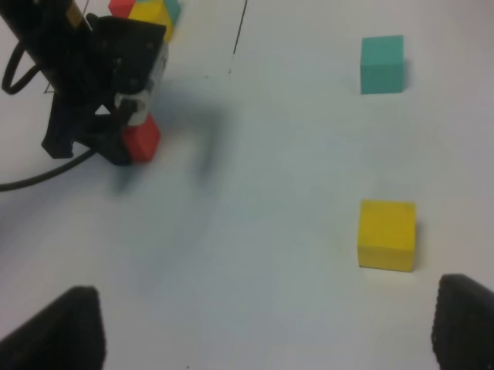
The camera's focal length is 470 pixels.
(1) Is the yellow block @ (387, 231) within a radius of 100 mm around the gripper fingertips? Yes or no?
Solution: no
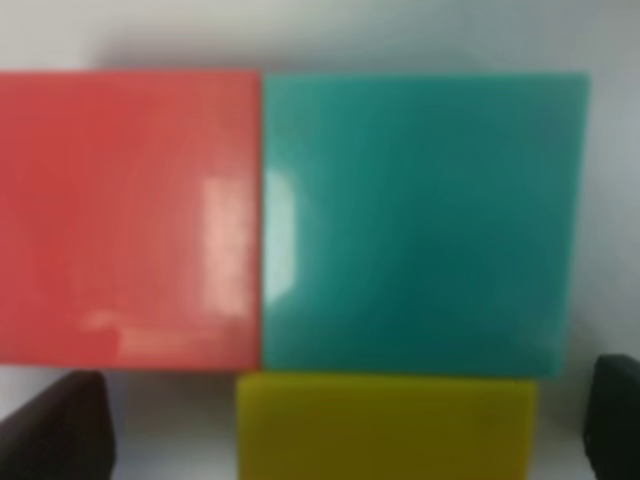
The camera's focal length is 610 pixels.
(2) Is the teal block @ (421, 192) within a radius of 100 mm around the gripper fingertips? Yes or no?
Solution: yes
